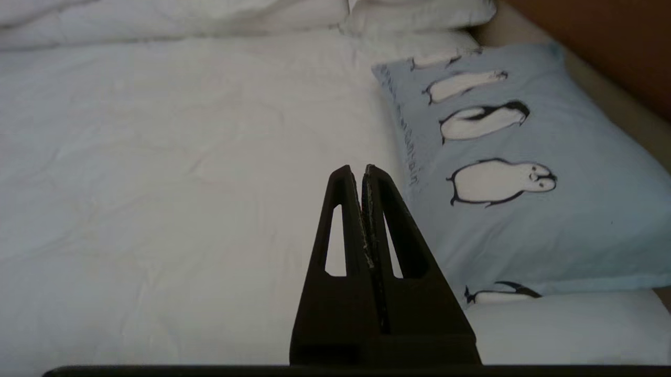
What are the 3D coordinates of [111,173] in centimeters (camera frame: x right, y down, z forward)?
(-41.2, -3.2, 62.3)

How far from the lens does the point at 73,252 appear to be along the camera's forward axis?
0.50 m

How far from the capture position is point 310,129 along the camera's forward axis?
0.70 meters

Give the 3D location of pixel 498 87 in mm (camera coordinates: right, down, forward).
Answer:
(245, -153, 501)

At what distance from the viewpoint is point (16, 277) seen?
47.5 centimetres

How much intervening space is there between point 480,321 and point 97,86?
3.259 feet

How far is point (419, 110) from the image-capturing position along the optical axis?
56.8 centimetres

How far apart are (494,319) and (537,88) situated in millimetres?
329

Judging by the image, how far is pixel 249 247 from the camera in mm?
500

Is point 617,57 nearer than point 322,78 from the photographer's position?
Yes

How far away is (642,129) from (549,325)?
0.35 meters

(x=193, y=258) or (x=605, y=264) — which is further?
(x=193, y=258)

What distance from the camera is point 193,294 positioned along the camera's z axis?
453 millimetres

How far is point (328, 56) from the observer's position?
92.8 centimetres

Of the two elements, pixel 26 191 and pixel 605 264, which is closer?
pixel 605 264

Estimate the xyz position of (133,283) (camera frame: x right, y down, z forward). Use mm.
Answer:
(-277, 128, 465)

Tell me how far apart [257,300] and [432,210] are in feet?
0.84

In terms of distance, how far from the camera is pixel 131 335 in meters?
0.42

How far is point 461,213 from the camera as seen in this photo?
397 mm

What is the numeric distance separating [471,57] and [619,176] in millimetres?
317

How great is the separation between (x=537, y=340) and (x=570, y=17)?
600 millimetres

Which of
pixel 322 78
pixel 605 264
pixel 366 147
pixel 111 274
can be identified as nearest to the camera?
pixel 605 264

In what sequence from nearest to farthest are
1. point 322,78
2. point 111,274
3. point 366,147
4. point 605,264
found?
point 605,264 → point 111,274 → point 366,147 → point 322,78
